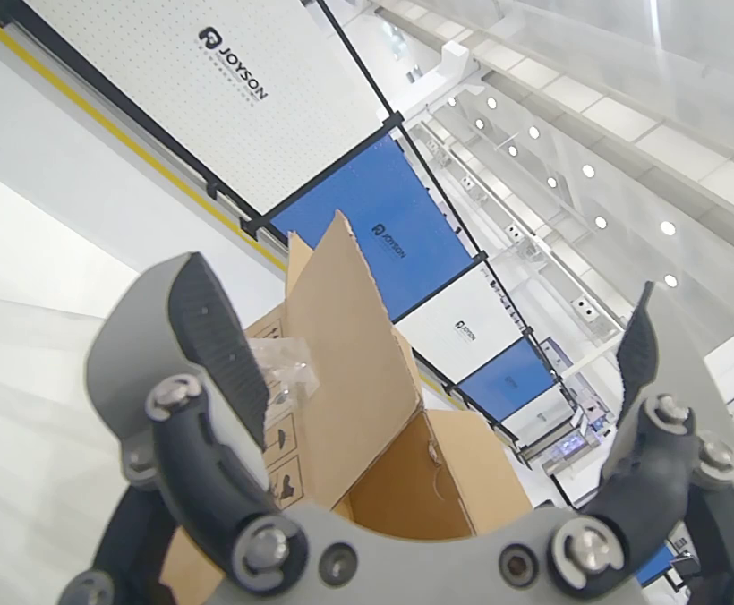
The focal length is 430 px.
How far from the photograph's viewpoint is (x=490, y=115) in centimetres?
829.9

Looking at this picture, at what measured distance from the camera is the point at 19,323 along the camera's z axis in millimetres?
392

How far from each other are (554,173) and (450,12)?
3.97 m

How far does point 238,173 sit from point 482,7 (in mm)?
7617

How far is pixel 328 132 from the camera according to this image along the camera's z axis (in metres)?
2.46

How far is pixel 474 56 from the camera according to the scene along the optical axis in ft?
26.14

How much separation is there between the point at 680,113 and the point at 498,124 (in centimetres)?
349.6

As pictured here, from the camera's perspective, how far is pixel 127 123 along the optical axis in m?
2.16

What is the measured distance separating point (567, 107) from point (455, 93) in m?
2.54

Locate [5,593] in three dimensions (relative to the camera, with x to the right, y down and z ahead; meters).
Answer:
(-0.217, 0.174, 0.280)

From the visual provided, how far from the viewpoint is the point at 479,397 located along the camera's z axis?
477.7 cm

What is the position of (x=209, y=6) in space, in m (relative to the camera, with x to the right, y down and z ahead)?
(-0.732, -1.345, 1.907)

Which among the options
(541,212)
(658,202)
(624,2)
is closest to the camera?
(624,2)

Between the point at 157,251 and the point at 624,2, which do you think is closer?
the point at 157,251

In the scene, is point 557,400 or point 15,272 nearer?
point 15,272

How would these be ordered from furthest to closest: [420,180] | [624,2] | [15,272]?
1. [624,2]
2. [420,180]
3. [15,272]

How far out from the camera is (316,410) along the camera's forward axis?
336 millimetres

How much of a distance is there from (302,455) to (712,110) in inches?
285.99

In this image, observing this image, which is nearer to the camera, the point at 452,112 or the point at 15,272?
the point at 15,272

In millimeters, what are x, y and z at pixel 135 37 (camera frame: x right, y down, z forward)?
(-1048, -1187, 1919)

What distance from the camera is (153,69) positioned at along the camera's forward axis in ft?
6.64

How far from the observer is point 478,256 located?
351.1 centimetres

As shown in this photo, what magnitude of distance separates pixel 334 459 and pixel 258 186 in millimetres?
2475
